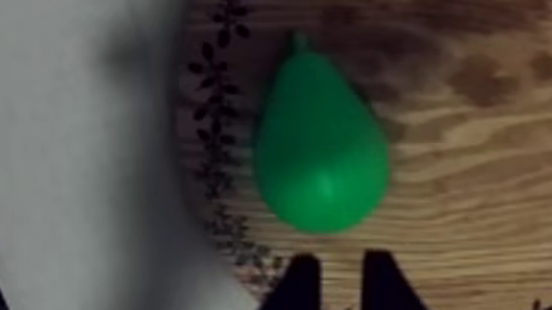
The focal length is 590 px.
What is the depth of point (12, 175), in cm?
27.1
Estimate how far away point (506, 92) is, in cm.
30.4
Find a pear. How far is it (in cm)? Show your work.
Position in the image: (321, 151)
Edge pixels: (267, 96), (366, 214)
Size in the image = √((366 - 267)² + (214 - 96)²) = 154 px
Real size ≈ 6.7 cm
Depth = focal length · real size / size in the image = 590 · 6.7 / 154 = 25.7 cm
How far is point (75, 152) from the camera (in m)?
0.274
